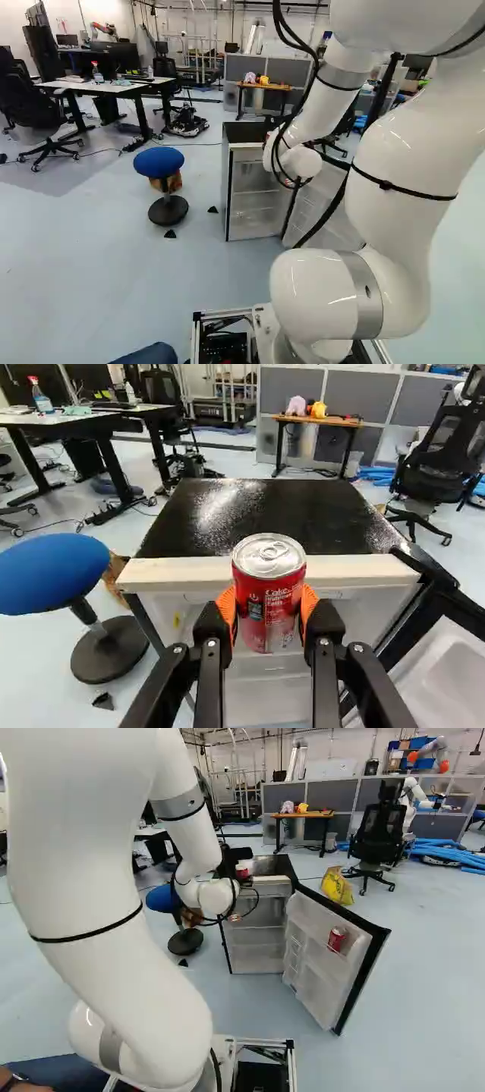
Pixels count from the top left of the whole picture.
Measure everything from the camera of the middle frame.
the point at column 326, row 387 vs the fridge at column 170, row 571 depth delta ... 2.2 m
the point at column 362, row 475 distance to camera ... 2.8 m
deeper object, the can at column 269, row 563 vs the point at column 138, row 461 ... the point at column 138, row 461
the point at column 130, row 572 range from camera ... 0.3 m
the point at column 373, row 438 depth ... 2.7 m
lens-to-point at column 364, row 461 distance ... 2.9 m
